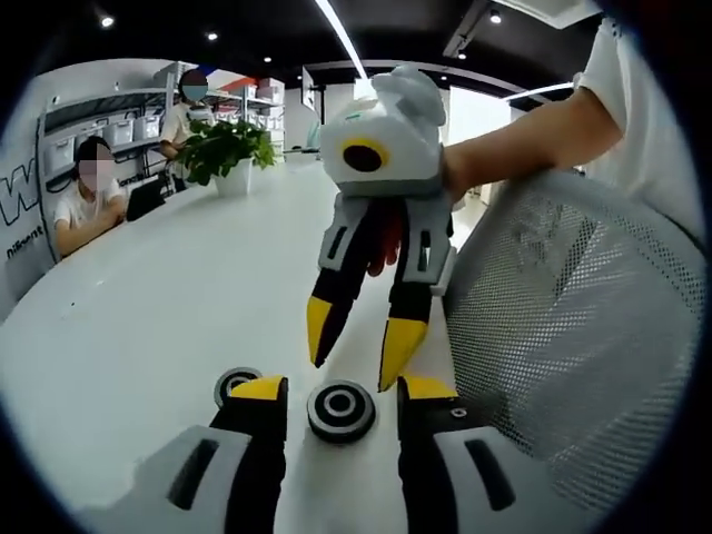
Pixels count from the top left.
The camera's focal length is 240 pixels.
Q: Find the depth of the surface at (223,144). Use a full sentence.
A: The camera is separated from the surface at (223,144) by 59.1 cm.
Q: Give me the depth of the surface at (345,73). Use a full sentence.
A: The surface at (345,73) sits 394.3 cm from the camera.
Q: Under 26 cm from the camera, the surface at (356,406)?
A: Yes
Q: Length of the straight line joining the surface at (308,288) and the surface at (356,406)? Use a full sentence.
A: The direct distance between the surface at (308,288) and the surface at (356,406) works out to 16.3 cm.
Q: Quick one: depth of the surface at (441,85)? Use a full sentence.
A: The camera sees the surface at (441,85) at a depth of 388.9 cm.
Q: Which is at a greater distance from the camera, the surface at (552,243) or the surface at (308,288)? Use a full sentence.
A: When the surface at (552,243) and the surface at (308,288) are compared by camera distance, the farther is the surface at (308,288).
